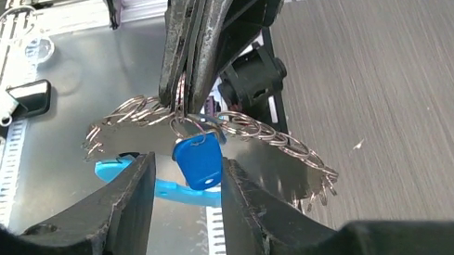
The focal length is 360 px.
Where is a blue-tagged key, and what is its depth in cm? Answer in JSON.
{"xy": [198, 153], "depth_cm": 15.4}
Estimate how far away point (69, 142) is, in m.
0.65
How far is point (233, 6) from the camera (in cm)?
16.0
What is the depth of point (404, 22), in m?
0.64
